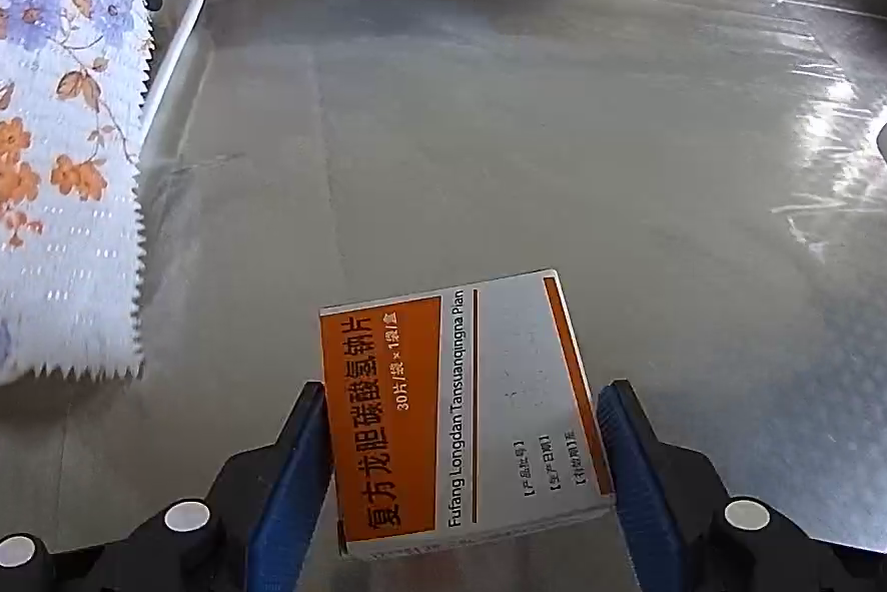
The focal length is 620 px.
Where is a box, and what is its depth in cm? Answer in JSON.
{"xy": [464, 427], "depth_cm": 10.6}
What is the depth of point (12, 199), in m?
0.162
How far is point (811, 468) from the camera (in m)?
0.177
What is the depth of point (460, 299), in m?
0.120
